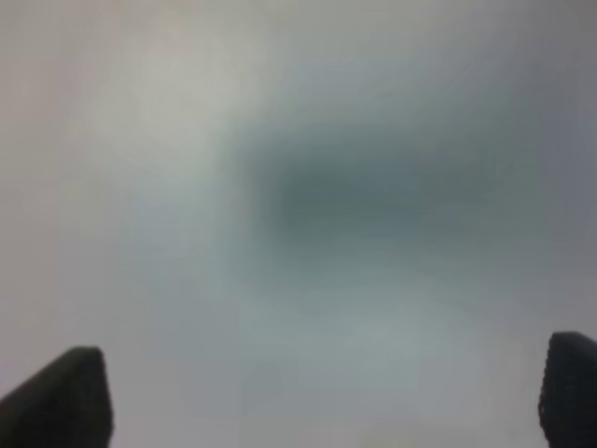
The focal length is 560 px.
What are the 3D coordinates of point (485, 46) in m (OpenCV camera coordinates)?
(0.060, -0.057, 0.179)

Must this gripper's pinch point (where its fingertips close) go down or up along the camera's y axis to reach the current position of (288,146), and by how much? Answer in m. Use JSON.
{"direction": "up", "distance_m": 0.059}

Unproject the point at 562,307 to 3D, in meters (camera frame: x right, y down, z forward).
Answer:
(0.094, 0.028, 0.202)

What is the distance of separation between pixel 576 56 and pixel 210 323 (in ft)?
0.51

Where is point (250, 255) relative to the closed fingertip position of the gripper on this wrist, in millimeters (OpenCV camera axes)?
(-22, -21, 85)

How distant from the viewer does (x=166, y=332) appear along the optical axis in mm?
216

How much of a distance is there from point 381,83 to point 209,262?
0.09m

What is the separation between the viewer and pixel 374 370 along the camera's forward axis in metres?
0.21

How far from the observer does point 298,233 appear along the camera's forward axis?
20.1cm

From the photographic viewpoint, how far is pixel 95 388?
0.370 ft

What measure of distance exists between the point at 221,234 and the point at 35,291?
0.249 feet

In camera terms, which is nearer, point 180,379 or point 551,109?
point 551,109

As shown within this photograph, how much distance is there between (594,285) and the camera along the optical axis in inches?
7.82

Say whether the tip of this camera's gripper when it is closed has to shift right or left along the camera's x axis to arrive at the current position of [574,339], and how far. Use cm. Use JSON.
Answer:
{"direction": "right", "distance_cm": 4.9}

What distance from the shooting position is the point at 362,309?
0.682 feet

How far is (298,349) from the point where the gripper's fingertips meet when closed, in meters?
0.10

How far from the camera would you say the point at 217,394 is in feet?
0.73

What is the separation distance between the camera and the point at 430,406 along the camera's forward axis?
0.711 feet

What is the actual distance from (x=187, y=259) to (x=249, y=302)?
0.093 feet

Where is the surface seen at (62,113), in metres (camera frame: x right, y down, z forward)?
(-0.080, -0.039, 0.195)

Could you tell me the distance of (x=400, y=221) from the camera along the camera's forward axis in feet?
0.65

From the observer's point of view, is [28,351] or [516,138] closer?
[516,138]

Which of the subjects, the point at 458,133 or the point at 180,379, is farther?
the point at 180,379
